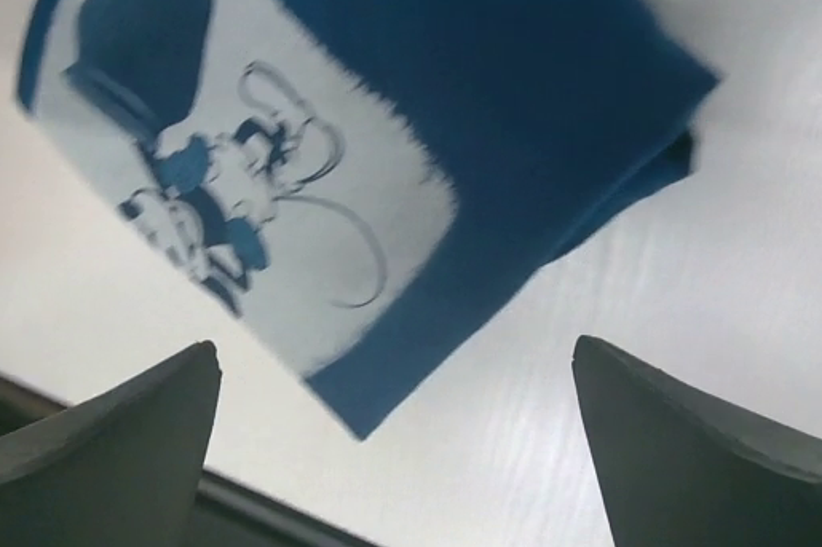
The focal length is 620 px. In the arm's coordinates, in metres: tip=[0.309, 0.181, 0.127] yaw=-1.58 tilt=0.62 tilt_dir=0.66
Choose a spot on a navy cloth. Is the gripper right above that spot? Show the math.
Navy cloth: pixel (471, 8)
Spot straight below the gripper: (513, 218)
Offset right in the image ~ -0.020 m
Offset up in the image ~ 0.074 m
Image right, in the arm's axes = (cos(yaw), sin(yaw)) = (cos(-1.58), sin(-1.58)) = (-0.009, -1.000)
Image up, in the arm's axes = (-sin(yaw), cos(yaw)) = (1.000, -0.009)
Move = offset right * image right + offset up * image up = -0.020 * (-0.009, -1.000) + 0.074 * (1.000, -0.009) = (0.074, 0.019) m
Goal = tip + move = (0.309, 0.181) + (0.074, 0.019) = (0.383, 0.200) m
Distance to move = sqrt(0.074**2 + 0.019**2) = 0.076 m
Lined up (within 0.02 m)? 0.076 >= 0.02, so no
